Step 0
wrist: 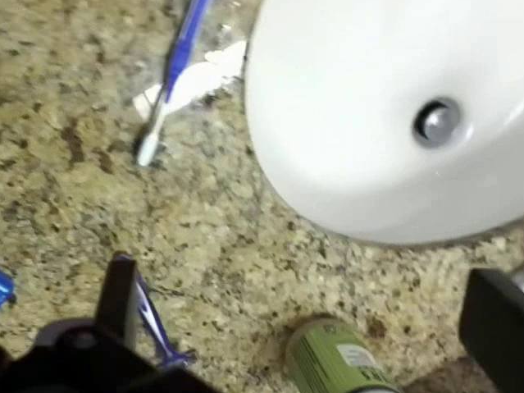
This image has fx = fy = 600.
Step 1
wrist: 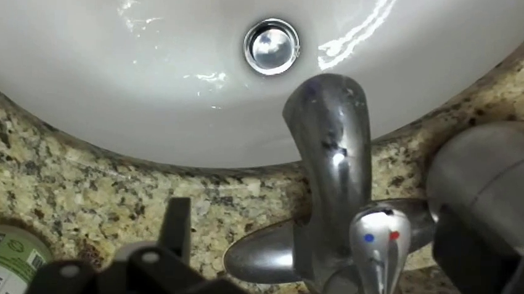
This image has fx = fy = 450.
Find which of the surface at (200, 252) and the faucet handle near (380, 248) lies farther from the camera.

the surface at (200, 252)

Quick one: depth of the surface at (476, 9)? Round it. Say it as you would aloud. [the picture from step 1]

twelve inches

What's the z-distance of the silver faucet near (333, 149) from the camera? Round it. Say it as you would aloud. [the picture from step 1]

nine inches

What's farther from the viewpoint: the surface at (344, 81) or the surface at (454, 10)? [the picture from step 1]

the surface at (454, 10)

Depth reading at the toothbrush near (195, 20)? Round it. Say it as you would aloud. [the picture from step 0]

sixteen inches

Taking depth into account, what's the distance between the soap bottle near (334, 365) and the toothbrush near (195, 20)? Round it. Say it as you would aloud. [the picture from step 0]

eleven inches

